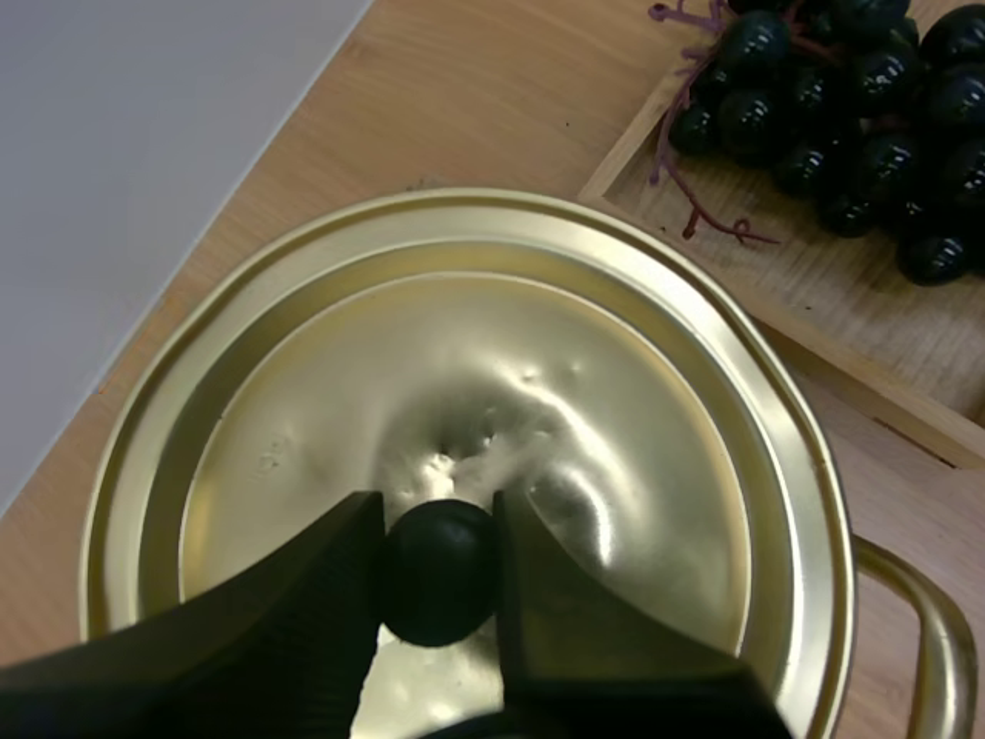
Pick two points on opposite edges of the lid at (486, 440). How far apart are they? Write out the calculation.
Real size: about 16.3 cm
Opposite edges: (134, 391), (837, 489)
Apparent size = sqrt((837 - 134)^2 + (489 - 391)^2) = 710 px
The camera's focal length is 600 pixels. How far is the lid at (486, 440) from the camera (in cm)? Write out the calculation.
Depth = focal length * real size / apparent size = 600 * 16.3 / 710 = 13.8 cm
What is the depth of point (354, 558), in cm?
10.6
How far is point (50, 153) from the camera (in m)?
0.308
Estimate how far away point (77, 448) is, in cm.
27.8
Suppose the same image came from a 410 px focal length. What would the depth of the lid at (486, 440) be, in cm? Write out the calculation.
Depth = focal length * real size / apparent size = 410 * 16.3 / 710 = 9.4 cm
